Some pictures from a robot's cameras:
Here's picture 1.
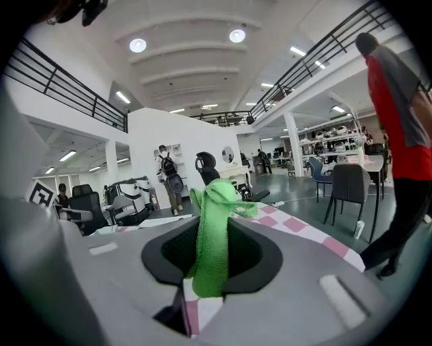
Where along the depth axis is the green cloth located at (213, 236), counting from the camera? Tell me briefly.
9 cm, roughly.
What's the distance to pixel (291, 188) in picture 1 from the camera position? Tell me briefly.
Looks like 232 cm.
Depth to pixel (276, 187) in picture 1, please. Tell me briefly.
Roughly 275 cm.
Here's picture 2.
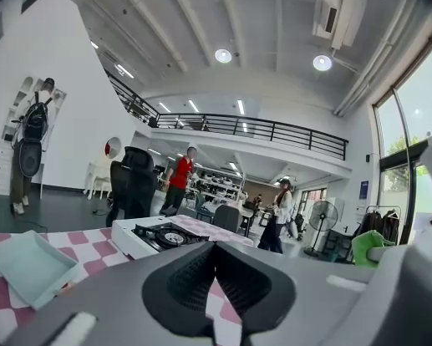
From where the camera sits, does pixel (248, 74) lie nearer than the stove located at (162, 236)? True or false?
False.
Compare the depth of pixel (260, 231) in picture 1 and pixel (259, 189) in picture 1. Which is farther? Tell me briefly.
Farther: pixel (259, 189) in picture 1
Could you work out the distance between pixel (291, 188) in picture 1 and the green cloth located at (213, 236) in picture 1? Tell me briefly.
My estimate is 307 cm.
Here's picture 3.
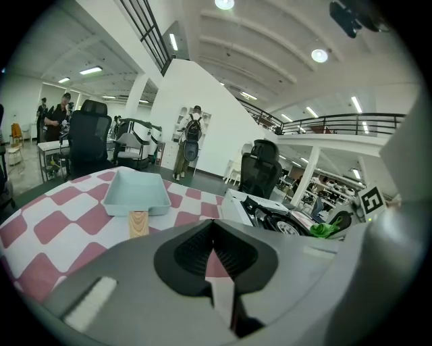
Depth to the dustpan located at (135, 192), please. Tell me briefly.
That's 28 cm.
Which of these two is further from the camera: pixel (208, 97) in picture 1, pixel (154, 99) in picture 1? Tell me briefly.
Pixel (208, 97) in picture 1 is further away.
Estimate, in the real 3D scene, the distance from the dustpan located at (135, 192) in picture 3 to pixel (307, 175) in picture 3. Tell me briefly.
Estimated: 436 cm.
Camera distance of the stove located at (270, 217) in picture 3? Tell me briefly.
Around 23 cm.
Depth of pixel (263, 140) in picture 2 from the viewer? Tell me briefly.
365 cm or so.
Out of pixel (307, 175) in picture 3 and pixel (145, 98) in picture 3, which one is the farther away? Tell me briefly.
Pixel (145, 98) in picture 3 is further.
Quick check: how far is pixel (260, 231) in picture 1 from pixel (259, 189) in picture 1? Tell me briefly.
322 cm
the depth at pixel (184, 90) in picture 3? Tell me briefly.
Looks like 258 cm.
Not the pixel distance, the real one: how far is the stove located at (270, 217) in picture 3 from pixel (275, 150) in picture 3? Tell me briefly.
70 cm or so.
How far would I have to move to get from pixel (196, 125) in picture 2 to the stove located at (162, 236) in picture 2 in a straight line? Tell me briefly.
Close to 511 cm.
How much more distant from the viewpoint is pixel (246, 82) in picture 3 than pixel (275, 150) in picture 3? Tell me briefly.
404 cm more distance.
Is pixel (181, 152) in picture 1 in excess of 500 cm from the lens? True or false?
False.
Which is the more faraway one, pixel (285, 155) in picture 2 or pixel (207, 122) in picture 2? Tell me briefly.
Pixel (207, 122) in picture 2, by depth.
